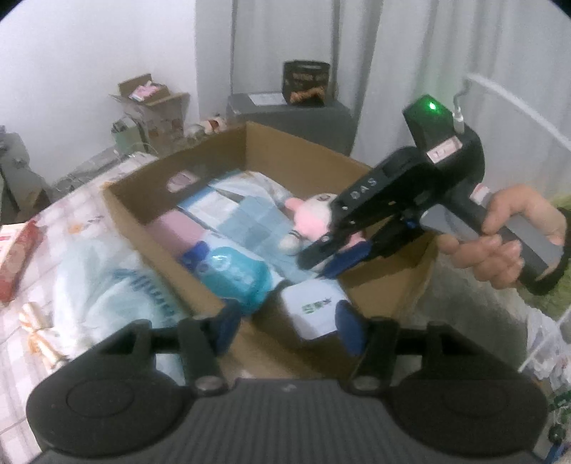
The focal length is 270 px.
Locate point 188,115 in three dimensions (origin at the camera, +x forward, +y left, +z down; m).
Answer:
(1.458, 0.636, -0.808)

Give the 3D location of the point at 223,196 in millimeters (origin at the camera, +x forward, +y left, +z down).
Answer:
(401, 103, -73)

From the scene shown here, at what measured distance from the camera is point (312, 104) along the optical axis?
40.70 inches

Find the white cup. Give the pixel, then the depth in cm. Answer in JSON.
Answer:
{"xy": [314, 311], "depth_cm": 24.4}

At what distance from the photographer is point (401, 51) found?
0.797 meters

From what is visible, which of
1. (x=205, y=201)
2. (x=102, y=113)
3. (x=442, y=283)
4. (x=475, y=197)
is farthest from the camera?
(x=102, y=113)

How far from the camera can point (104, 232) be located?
37.5cm

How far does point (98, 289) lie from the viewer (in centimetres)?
19.0

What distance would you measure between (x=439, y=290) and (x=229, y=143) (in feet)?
3.030

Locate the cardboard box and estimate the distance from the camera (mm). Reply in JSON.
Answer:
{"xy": [307, 157], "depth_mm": 396}

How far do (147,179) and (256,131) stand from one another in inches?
7.88

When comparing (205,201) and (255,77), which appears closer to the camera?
(205,201)

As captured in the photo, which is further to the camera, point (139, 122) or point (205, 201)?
point (139, 122)

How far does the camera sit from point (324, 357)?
25.4cm

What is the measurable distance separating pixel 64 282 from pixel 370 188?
28.2 cm

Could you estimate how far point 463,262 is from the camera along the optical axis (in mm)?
172

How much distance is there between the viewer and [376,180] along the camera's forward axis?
170mm

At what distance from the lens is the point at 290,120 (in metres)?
1.025

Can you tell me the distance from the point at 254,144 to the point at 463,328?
3.121ft
